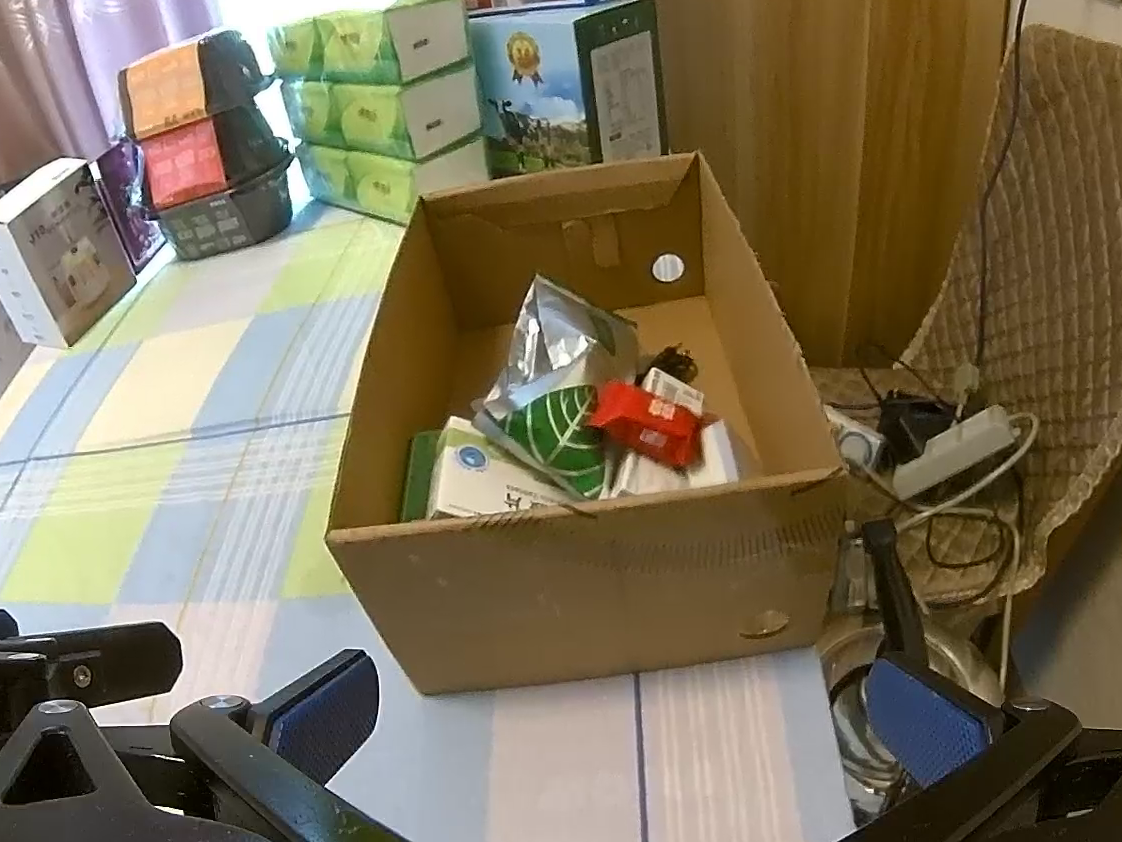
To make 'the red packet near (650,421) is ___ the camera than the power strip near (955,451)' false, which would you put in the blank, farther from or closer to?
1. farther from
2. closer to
1. farther from
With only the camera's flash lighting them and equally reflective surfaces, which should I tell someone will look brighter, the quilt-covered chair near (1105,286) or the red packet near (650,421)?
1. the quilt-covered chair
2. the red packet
2. the red packet
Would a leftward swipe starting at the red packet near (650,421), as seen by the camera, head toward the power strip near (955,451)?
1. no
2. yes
1. no
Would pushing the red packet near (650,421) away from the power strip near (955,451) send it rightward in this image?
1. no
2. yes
1. no
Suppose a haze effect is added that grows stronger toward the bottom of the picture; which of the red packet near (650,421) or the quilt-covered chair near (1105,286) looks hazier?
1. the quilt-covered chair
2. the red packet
2. the red packet
